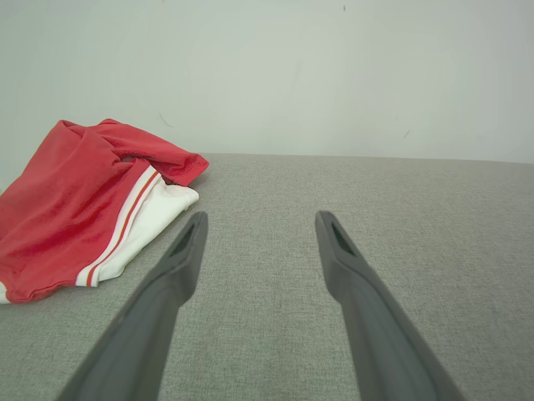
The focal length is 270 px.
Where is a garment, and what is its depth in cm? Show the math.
Position in the image: (68, 223)
Edge pixels: (19, 303), (148, 132)
Size in the image = √((148 − 19)² + (303 − 132)²) = 214 px
Actual size ≈ 22.6 cm
Depth = focal length × actual size ÷ size in the image = 270 × 22.6 ÷ 214 = 28.5 cm
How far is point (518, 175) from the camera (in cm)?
39.4
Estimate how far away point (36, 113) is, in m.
0.66
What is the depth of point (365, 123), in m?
0.61
